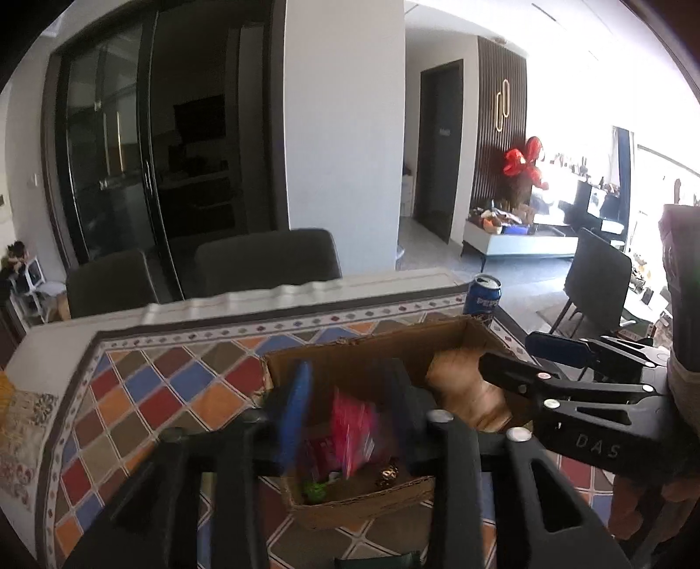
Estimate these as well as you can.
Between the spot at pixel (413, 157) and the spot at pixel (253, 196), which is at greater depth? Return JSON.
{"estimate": "spot at pixel (413, 157)"}
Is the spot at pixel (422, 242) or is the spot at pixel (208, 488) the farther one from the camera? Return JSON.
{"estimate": "spot at pixel (422, 242)"}
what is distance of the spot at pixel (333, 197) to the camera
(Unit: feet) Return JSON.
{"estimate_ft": 4.2}
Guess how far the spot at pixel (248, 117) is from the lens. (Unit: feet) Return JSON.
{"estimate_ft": 3.6}
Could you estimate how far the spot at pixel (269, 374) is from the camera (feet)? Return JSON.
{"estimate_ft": 0.8}
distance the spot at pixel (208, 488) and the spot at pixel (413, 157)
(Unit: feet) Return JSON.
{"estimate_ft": 12.3}
